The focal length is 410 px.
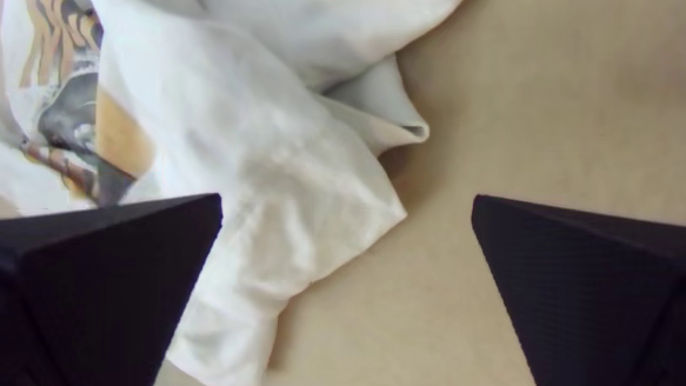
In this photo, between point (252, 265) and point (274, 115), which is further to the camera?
point (252, 265)

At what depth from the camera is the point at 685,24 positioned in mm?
121

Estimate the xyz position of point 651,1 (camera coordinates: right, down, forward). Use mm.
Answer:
(139, -76, 126)

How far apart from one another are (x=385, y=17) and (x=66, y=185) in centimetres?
25.7

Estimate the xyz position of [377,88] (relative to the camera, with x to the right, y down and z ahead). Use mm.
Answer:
(15, -46, 173)

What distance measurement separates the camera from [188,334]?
228 millimetres

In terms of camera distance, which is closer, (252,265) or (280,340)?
(252,265)

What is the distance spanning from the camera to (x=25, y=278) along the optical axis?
0.043 metres

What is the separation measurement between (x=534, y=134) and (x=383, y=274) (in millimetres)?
102

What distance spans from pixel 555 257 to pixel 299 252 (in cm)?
13.0

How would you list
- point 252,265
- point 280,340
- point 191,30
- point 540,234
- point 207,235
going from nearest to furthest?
1. point 540,234
2. point 207,235
3. point 191,30
4. point 252,265
5. point 280,340

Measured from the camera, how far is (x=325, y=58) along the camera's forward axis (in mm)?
165

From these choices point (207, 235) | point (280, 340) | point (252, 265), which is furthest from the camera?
point (280, 340)

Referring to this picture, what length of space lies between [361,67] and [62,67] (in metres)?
0.260

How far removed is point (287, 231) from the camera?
0.579ft

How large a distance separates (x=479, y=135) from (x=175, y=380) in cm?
31.9

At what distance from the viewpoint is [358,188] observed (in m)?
0.155

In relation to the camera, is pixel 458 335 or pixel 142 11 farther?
pixel 458 335

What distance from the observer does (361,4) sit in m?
0.149

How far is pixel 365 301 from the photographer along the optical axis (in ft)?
0.707

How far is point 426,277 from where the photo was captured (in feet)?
0.651

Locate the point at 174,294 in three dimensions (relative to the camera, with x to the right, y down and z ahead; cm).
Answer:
(-3.8, 2.5, 8.5)

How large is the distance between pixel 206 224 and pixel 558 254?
8.1cm
